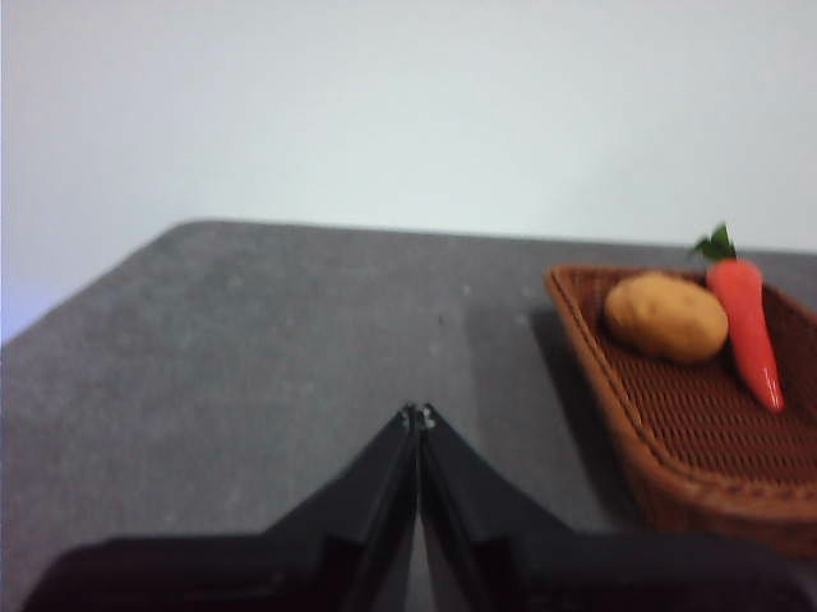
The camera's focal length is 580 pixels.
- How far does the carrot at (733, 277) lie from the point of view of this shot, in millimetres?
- Roughly 466 millimetres
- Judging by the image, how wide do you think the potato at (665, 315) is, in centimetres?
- Roughly 6.4 centimetres
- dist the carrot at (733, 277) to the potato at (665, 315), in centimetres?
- Roughly 7.8 centimetres
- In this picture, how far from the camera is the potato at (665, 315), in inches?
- Roughly 17.2 inches
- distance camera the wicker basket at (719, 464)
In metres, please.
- Roughly 0.346 metres
